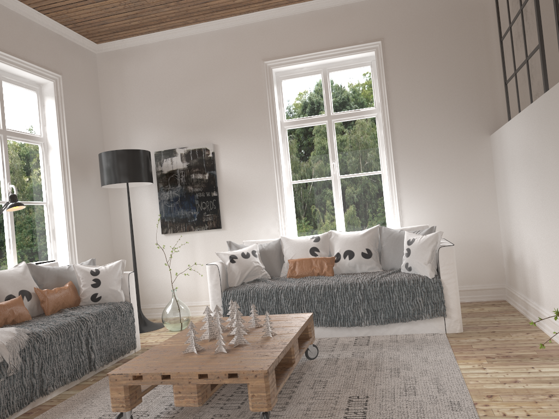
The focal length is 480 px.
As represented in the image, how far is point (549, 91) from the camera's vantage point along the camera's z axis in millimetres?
2773

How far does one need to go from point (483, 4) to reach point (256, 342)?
3.86 m

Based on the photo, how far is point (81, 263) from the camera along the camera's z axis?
3.91 meters

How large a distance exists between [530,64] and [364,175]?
1902 mm

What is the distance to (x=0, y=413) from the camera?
251cm

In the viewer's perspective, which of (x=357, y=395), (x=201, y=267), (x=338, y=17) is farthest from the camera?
(x=201, y=267)

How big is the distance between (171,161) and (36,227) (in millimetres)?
1477

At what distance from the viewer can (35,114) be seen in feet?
15.6

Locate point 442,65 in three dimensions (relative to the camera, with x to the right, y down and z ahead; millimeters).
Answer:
(1554, -1377, 4617)

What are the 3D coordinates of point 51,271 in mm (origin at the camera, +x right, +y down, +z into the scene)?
(-1738, 477, 3693)

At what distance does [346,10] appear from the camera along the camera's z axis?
483cm

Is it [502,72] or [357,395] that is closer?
[357,395]

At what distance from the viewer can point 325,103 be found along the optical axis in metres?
5.07

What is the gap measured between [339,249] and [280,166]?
4.25 feet

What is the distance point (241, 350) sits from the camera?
2.44 m

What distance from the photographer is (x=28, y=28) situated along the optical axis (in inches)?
176

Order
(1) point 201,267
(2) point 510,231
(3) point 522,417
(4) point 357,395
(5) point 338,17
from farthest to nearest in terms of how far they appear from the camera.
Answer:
(1) point 201,267 → (5) point 338,17 → (2) point 510,231 → (4) point 357,395 → (3) point 522,417

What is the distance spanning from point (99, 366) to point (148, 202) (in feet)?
7.77

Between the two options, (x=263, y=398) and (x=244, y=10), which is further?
(x=244, y=10)

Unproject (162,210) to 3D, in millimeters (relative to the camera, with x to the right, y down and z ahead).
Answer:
(-1272, 9, 5258)

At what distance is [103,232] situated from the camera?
17.3ft

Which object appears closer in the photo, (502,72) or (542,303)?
(542,303)

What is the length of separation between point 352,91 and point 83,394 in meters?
3.70
